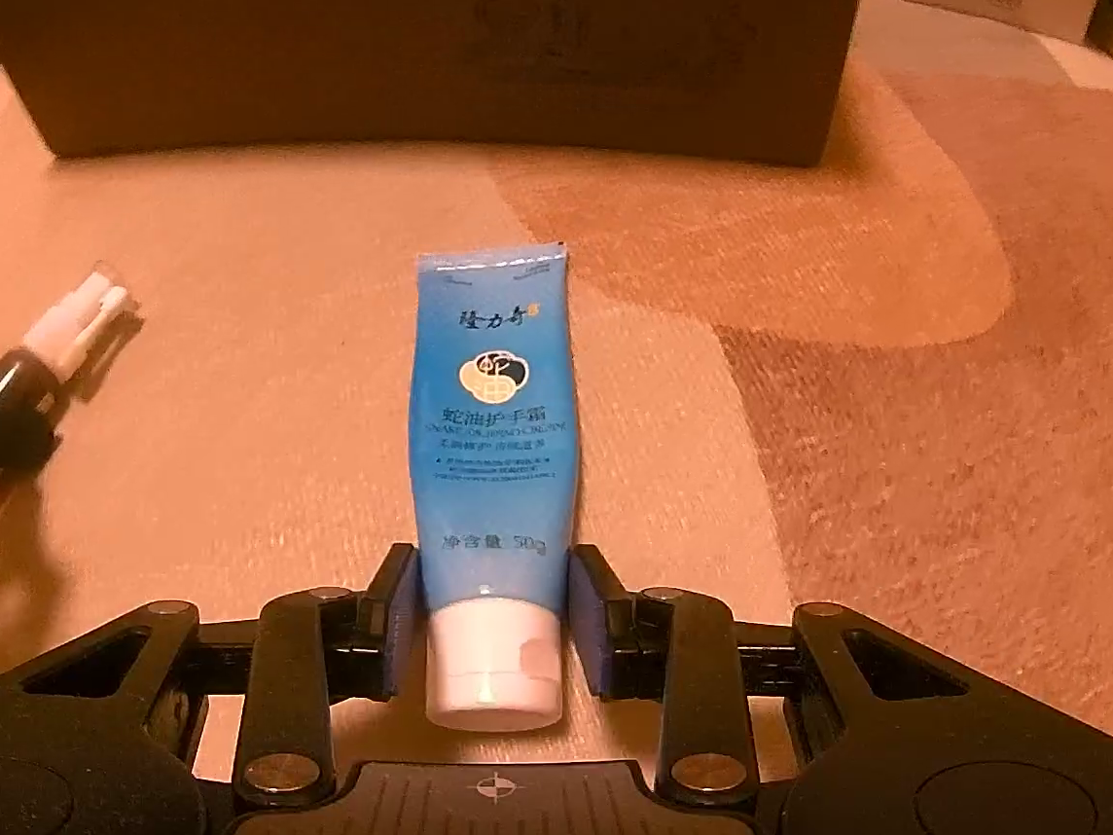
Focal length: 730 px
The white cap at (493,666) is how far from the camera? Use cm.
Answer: approx. 12.5 centimeters
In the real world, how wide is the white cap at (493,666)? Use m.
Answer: approx. 0.025 meters
